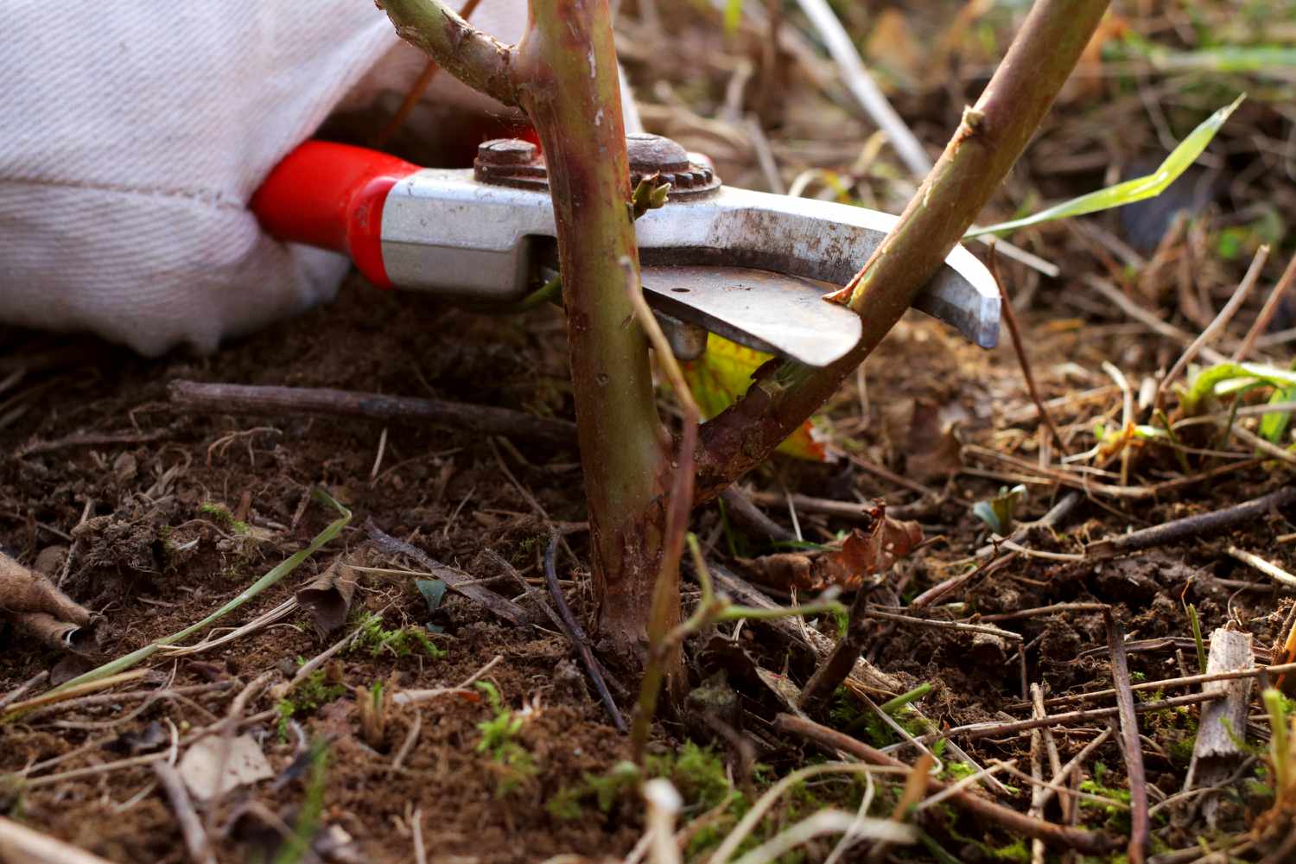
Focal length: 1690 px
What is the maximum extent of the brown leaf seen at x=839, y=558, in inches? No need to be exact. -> 1 inch
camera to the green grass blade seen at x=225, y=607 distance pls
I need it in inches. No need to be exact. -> 10 inches
